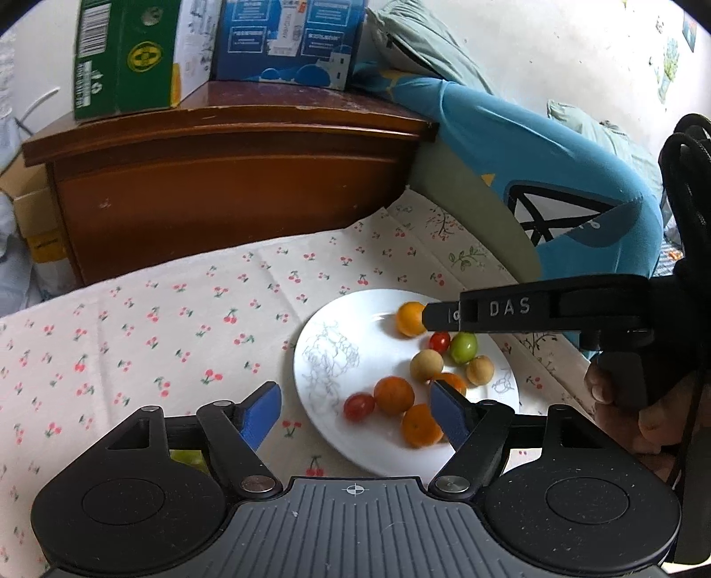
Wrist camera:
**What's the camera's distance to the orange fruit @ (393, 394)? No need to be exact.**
Roughly 0.24 m

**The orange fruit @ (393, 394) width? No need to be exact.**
Roughly 0.03 m

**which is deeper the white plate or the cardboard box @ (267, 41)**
The cardboard box

